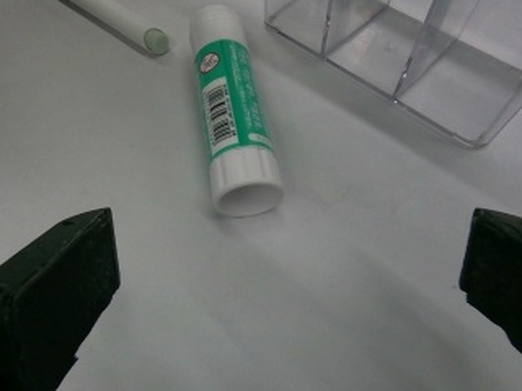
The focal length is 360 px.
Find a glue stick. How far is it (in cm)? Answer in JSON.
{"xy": [245, 175], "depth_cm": 11.8}
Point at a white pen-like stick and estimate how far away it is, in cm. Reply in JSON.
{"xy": [123, 20], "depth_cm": 18.9}
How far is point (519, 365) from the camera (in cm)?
11.0
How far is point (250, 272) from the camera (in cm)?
12.6
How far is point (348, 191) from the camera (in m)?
0.141
